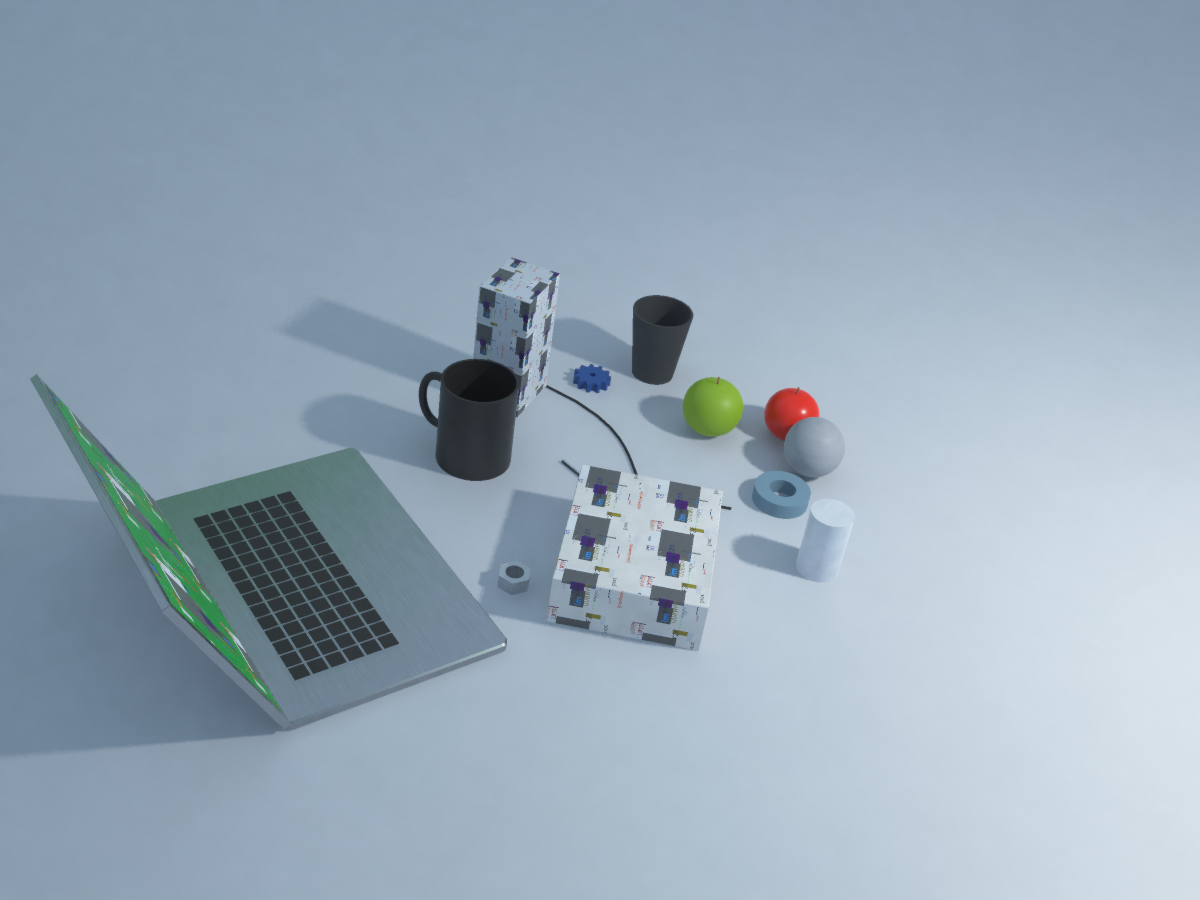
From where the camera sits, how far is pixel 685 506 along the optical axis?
62.31 inches

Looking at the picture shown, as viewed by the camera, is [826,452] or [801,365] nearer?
[826,452]

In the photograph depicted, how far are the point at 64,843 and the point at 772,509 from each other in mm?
845

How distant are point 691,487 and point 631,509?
84mm

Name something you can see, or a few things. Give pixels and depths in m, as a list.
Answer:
- gear (592, 378): 1.848 m
- mug (473, 425): 1.623 m

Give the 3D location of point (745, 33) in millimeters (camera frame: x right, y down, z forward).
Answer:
(297, -849, 2933)

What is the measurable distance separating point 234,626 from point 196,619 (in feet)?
0.604

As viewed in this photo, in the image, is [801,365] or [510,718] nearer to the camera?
[510,718]

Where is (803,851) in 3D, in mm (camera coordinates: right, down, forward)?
(185, 364, 1305)

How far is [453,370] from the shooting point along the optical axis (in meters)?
1.663

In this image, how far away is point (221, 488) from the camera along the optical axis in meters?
1.587

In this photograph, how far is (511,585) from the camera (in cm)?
151.8

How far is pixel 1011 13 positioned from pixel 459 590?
2.333m

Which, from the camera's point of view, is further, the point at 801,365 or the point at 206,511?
the point at 801,365

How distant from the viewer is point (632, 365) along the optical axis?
188.4 cm

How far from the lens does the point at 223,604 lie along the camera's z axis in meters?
1.446

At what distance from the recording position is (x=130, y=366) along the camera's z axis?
5.793ft

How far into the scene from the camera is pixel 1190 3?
11.365ft
